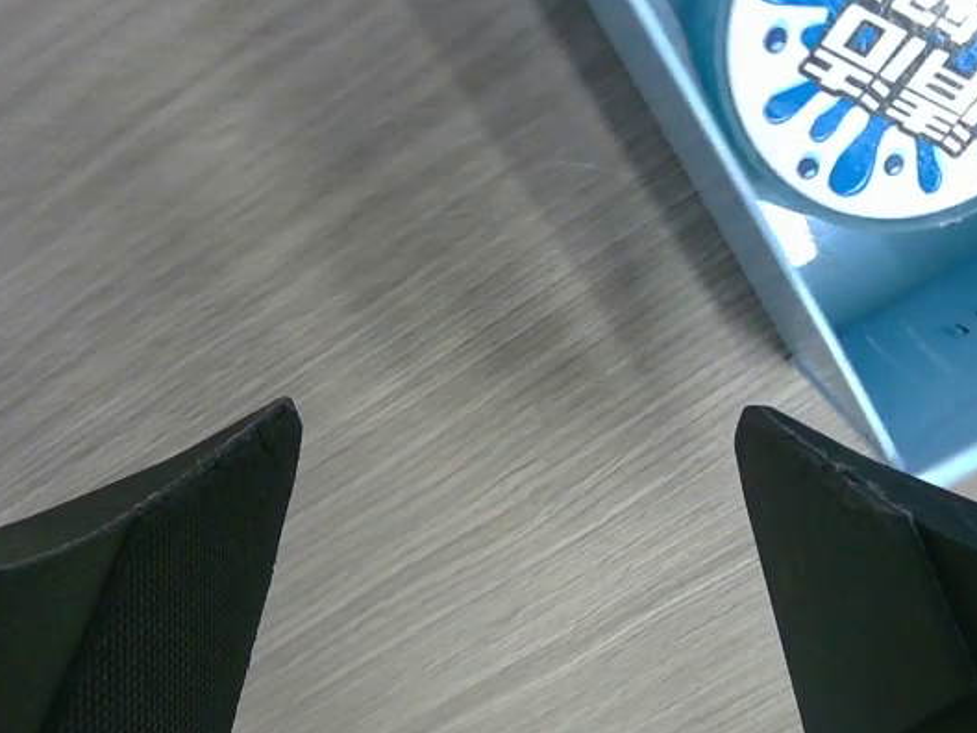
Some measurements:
Operator: How far do the fingertips need to slide left or right to match up with the light blue bin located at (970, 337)?
A: 10 centimetres to the left B: 10 centimetres to the right
Robot: B
Operator: What distance along the pointing axis separates the jaws from the light blue bin in cm?
Robot: 2 centimetres
